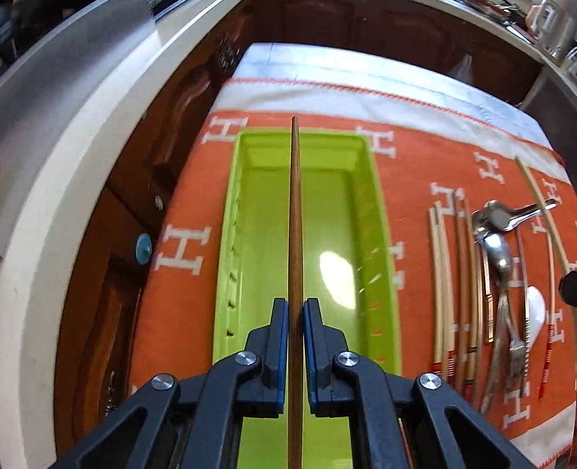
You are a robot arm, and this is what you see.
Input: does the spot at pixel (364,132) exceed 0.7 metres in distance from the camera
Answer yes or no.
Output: No
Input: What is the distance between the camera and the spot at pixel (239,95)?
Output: 0.317 metres
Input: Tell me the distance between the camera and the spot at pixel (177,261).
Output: 0.219 metres
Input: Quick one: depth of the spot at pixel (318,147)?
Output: 0.238 metres
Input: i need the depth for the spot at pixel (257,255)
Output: 0.222 metres
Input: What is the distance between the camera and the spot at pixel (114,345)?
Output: 0.231 metres
